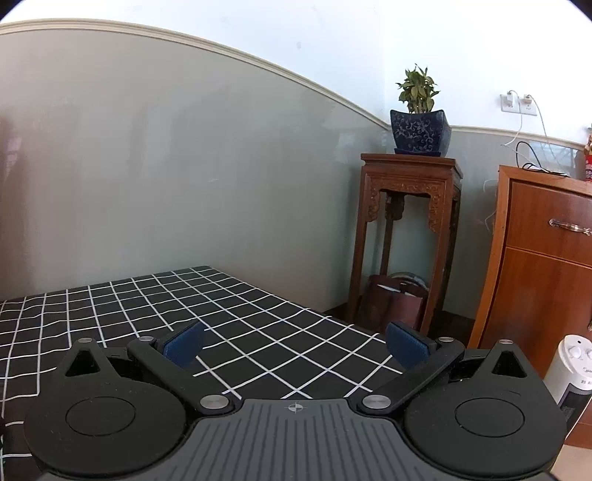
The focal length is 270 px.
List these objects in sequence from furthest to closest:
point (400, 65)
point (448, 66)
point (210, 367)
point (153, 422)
point (400, 65)
point (448, 66)
point (210, 367)
point (153, 422)

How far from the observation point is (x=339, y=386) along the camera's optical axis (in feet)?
0.778

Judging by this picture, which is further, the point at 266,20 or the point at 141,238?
the point at 266,20

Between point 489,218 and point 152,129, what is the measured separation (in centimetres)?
112.8

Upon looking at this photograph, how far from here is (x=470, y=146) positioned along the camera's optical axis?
0.892 meters

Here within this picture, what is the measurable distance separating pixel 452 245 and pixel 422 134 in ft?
1.439

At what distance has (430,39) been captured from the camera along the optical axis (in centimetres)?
90.7

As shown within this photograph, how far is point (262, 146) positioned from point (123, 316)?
1.741ft

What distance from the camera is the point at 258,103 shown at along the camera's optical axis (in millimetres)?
637

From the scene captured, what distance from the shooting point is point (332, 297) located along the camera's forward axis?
1028mm

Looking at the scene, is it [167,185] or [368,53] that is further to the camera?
[368,53]

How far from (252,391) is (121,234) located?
41.4 cm

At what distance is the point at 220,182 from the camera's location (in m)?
0.612

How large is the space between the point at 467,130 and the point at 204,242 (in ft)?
3.565

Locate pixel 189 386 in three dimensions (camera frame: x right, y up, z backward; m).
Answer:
(-0.027, -0.034, -0.062)

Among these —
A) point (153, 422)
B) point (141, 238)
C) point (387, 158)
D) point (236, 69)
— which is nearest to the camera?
point (153, 422)

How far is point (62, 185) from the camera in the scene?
35.5 centimetres

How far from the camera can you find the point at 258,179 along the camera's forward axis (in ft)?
2.260

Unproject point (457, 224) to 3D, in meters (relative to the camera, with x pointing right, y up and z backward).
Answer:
(0.629, 0.117, -0.920)

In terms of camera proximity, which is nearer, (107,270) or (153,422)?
(153,422)

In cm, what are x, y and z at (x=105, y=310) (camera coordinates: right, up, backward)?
(-28.0, -8.3, -33.6)

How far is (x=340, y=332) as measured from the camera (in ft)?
1.130

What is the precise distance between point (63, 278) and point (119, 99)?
14.11 inches
